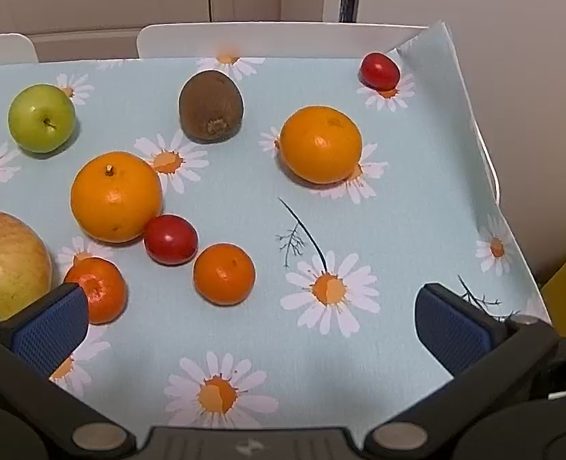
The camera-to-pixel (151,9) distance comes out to 130 centimeters.
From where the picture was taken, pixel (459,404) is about 7 centimeters away.
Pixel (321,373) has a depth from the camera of 29 centimeters.
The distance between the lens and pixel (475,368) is 8 centimeters.
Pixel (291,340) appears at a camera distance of 30 centimeters.
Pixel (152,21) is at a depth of 134 centimeters.
